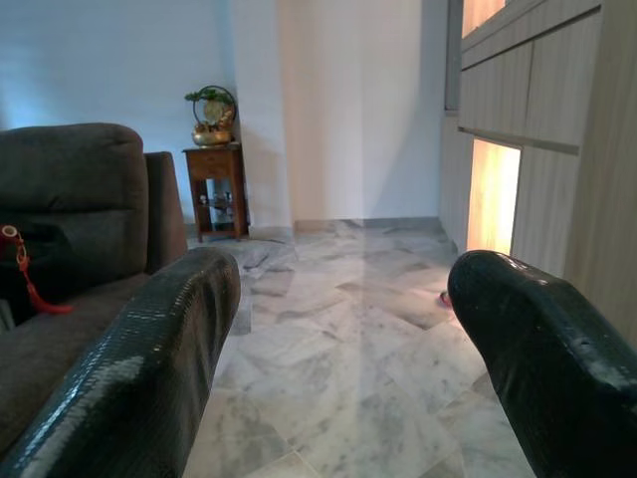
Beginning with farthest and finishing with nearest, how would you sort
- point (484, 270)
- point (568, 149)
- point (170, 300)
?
point (568, 149) > point (484, 270) > point (170, 300)

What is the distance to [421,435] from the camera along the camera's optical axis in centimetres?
110.4

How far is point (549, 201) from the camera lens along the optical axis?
1.129 metres

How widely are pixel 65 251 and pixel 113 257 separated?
99 millimetres

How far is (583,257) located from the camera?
102.2 cm

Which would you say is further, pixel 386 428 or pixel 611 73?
pixel 386 428

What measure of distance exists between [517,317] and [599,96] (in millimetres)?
1077

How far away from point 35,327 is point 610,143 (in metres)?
1.306

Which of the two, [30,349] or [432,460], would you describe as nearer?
[30,349]

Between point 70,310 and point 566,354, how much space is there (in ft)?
3.111

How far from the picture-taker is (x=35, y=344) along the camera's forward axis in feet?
2.587

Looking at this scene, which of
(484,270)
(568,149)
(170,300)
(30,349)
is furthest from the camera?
(568,149)

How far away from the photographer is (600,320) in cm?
6.8

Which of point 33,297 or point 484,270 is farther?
point 33,297

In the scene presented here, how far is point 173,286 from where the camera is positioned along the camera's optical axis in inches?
2.79

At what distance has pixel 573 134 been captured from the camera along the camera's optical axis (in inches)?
38.37

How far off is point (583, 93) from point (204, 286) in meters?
1.115

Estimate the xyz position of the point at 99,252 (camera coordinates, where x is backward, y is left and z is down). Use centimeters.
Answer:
(-90.8, 49.6, 3.5)

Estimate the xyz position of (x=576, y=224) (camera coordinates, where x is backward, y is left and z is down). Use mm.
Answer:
(-1006, -638, -30)

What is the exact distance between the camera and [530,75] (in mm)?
1231

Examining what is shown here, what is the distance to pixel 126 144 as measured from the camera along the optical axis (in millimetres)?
937

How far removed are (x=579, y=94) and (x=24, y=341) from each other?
1.308m

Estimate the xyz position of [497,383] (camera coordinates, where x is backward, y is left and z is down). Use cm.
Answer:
(-8.9, -3.9, 3.2)
